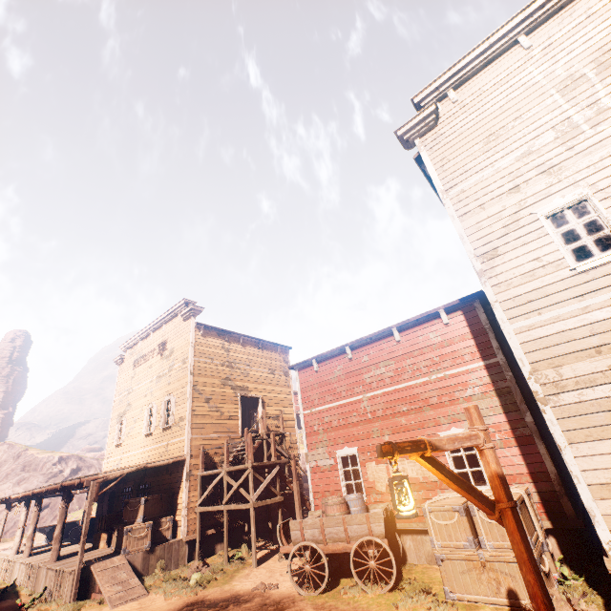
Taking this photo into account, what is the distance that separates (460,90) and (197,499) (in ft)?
61.6

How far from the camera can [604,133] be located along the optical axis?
6.48 meters

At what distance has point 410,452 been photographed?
351cm

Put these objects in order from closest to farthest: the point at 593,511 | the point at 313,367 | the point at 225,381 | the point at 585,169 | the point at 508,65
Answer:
the point at 593,511 < the point at 585,169 < the point at 508,65 < the point at 313,367 < the point at 225,381

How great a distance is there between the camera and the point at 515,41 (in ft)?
27.5

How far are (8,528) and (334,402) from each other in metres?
49.8

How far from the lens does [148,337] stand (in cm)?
2114

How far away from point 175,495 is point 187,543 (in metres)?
2.06

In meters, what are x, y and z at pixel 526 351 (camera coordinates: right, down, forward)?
(4.56, 0.95, 6.30)

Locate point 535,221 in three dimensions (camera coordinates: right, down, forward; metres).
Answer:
(5.17, -1.88, 6.88)

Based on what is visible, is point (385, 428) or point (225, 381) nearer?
point (385, 428)

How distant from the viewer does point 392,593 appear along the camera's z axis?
7.41 metres

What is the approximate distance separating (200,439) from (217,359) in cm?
446

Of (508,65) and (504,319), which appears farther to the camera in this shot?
(508,65)

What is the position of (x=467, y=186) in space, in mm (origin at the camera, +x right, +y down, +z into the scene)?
(4312, -3167, 8141)

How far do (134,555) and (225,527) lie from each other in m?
3.38

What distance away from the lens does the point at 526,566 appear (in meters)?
3.34

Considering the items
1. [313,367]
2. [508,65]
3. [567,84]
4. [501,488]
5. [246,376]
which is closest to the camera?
[501,488]

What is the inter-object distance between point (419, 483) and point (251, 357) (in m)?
12.9

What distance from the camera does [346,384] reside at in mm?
12211

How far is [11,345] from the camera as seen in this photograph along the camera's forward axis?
247ft

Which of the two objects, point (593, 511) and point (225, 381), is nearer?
point (593, 511)

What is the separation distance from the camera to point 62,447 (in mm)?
77688
